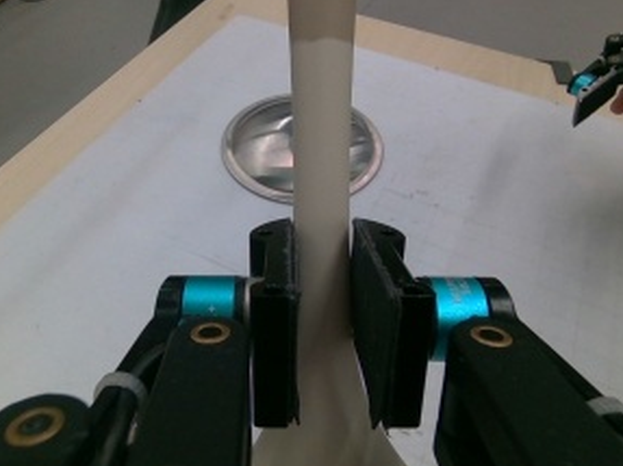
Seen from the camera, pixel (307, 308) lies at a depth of 0.108 m.
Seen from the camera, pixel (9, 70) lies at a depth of 1.503 m.
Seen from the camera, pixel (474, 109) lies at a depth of 0.488 m.
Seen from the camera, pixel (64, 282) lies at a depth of 0.336 m.
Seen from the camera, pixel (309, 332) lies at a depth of 0.107 m.
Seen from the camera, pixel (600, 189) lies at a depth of 0.429 m.
